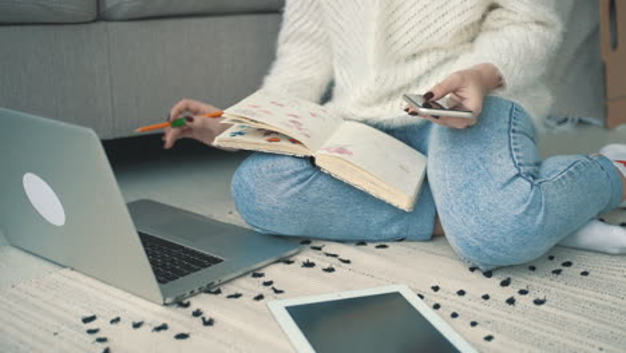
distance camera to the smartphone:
1.22m
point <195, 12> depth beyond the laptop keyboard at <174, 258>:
0.44m
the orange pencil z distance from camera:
1.41m
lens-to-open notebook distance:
1.34m
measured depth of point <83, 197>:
1.19m
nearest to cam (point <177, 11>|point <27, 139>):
Point <27, 139>
